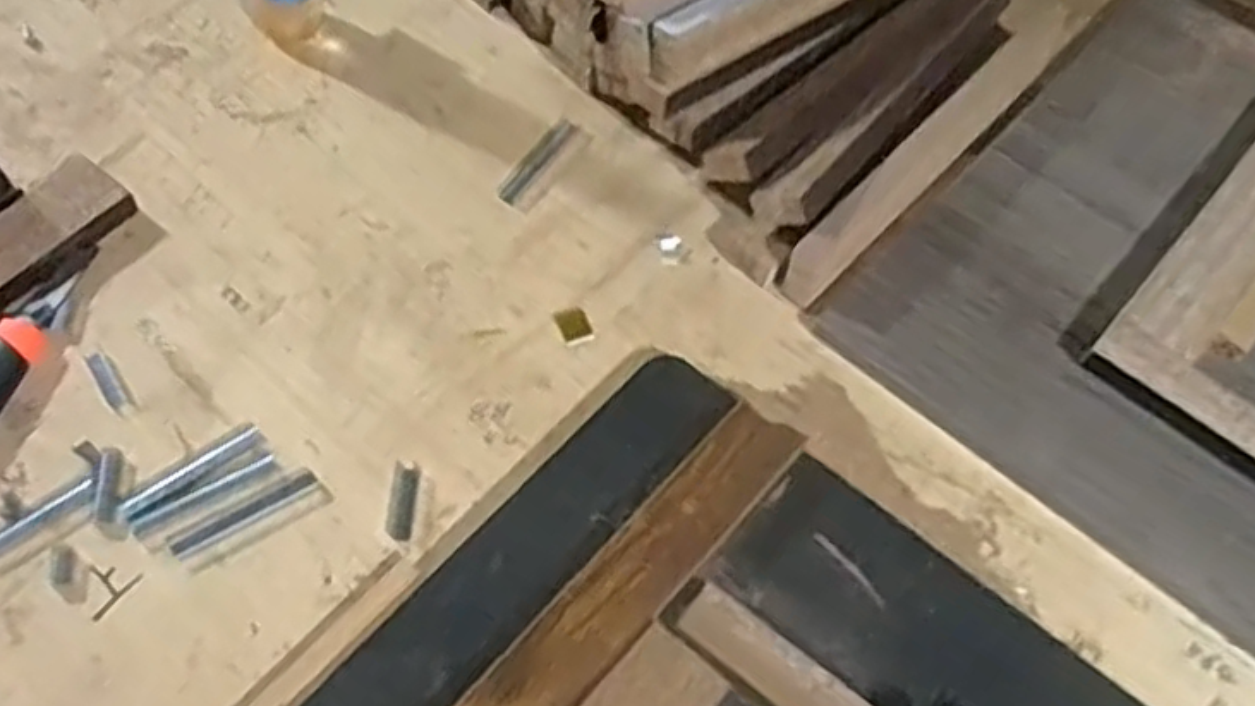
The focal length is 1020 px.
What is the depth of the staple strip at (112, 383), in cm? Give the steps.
Edge pixels: (94, 351), (126, 414)
Real size ≈ 4.4 cm
Size in the image = √((126 - 94)² + (414 - 351)²) = 71 px
Depth = focal length · real size / size in the image = 1020 · 4.4 / 71 = 63.2 cm
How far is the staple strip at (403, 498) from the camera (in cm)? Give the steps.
Edge pixels: (408, 464), (397, 543)
Real size ≈ 4.7 cm
Size in the image = √((408 - 397)² + (543 - 464)²) = 80 px
Depth = focal length · real size / size in the image = 1020 · 4.7 / 80 = 59.9 cm
